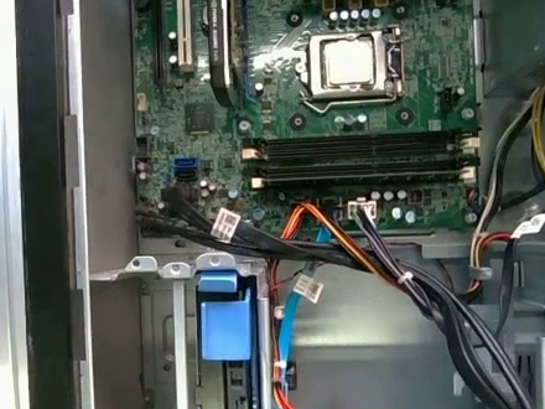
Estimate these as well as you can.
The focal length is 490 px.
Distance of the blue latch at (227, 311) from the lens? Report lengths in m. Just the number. 0.220
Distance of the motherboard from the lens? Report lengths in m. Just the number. 0.352
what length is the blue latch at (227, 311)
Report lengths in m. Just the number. 0.040
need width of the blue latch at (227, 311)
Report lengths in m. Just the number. 0.023
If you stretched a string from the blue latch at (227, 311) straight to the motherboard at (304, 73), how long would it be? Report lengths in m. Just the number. 0.211
